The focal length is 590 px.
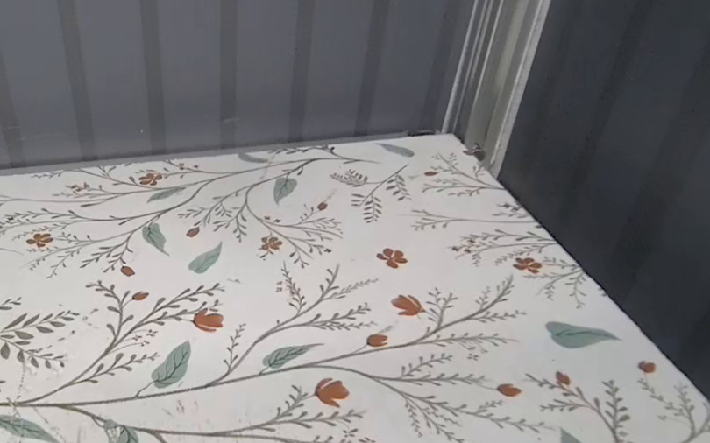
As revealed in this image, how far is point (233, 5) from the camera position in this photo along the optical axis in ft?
1.396

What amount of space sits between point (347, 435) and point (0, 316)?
0.598ft

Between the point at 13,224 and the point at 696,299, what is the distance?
388 millimetres

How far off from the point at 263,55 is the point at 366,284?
0.201m

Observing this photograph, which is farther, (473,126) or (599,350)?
(473,126)

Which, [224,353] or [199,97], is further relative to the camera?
[199,97]

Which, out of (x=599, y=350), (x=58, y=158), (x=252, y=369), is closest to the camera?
(x=252, y=369)

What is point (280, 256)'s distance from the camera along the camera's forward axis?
0.341 m

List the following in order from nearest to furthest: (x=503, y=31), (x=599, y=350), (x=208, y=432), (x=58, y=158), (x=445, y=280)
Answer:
(x=208, y=432), (x=599, y=350), (x=445, y=280), (x=58, y=158), (x=503, y=31)

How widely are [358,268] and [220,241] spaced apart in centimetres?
8.1

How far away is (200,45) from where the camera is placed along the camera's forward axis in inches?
16.92

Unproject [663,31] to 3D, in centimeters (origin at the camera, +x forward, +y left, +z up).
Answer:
(39.3, -16.0, 9.1)

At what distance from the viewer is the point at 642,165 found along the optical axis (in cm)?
40.4

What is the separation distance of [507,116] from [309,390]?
0.312 m

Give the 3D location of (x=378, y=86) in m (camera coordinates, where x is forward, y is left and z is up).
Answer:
(0.495, -0.012, 0.094)

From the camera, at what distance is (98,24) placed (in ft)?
1.304

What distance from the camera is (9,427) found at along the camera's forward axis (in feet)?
0.708

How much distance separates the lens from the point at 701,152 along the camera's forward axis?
368 millimetres

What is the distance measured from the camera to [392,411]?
0.861ft

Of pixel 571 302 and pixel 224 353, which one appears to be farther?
pixel 571 302

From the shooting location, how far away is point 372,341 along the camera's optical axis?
0.296m

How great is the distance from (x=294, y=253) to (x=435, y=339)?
0.301 feet

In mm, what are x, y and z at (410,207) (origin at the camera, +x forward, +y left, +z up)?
(406, -31, 6)
